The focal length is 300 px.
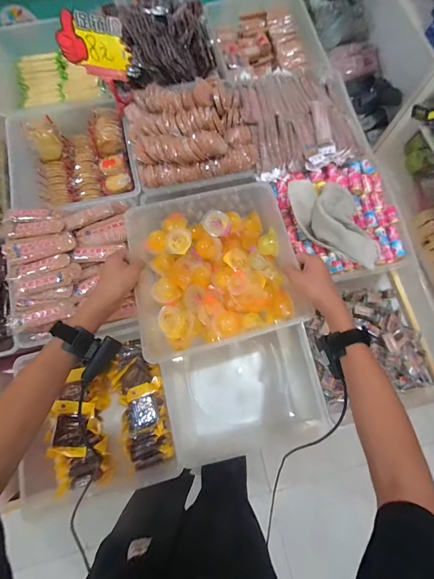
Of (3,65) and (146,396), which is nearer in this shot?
(146,396)

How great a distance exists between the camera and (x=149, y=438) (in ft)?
2.095

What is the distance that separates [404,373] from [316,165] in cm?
51.1

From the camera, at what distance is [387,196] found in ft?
4.717

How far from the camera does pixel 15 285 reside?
63.0cm

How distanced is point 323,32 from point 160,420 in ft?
6.168

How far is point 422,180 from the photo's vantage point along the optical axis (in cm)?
130.6

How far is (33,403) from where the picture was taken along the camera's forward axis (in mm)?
390

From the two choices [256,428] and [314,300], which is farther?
[256,428]

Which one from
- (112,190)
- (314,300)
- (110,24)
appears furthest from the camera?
(112,190)

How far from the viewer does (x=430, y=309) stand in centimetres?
135.3

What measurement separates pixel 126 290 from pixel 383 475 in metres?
0.413

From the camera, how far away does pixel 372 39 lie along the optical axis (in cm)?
138.4

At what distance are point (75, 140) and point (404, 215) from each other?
57.18 inches

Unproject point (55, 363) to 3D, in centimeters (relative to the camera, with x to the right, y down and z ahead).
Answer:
(-21.3, 9.7, 41.1)

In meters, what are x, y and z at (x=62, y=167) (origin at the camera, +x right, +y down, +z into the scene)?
(-0.404, -0.323, 0.790)

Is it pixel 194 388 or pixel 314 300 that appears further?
pixel 194 388

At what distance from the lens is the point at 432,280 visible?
128.1 centimetres

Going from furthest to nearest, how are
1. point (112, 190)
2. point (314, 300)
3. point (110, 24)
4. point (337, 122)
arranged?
point (112, 190) > point (337, 122) > point (110, 24) > point (314, 300)

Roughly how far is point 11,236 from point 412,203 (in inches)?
62.69

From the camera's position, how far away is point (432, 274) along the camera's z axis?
1278 mm

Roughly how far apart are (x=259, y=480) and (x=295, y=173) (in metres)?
0.706

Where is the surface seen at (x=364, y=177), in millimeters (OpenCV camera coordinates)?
(351, -266, 679)
